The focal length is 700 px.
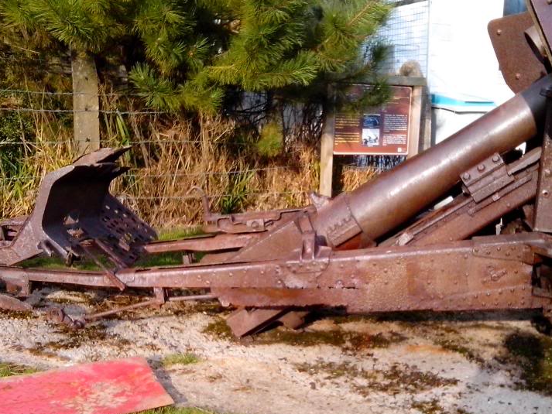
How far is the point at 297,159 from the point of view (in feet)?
26.7

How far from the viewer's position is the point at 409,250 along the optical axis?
350 cm

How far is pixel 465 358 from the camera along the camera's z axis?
4.08 m

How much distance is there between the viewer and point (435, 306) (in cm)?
352

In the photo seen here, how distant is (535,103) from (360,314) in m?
1.99

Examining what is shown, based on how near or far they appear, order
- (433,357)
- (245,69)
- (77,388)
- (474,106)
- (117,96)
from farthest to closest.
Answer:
(474,106) > (117,96) > (245,69) > (433,357) > (77,388)

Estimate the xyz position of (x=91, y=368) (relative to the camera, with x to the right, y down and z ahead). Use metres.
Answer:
(-0.95, 0.84, 3.63)

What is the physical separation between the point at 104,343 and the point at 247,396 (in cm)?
119

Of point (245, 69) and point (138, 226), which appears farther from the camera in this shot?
point (245, 69)

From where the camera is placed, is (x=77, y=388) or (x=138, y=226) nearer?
(x=77, y=388)

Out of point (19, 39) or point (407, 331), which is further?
point (19, 39)

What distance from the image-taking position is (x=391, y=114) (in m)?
7.95

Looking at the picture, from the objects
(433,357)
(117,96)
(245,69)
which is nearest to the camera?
(433,357)

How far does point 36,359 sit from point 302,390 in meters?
1.56

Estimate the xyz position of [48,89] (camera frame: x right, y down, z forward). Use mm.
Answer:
(-2332, -1206, 7302)

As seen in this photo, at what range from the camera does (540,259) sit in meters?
3.45

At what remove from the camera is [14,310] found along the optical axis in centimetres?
478

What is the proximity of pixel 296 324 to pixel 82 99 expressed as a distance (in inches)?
149

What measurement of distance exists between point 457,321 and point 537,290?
1.34m

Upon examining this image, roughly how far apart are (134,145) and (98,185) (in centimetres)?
296

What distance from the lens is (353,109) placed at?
760 cm

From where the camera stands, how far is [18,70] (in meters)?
7.07

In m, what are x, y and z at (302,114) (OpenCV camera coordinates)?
(0.30, -1.05, 8.01)
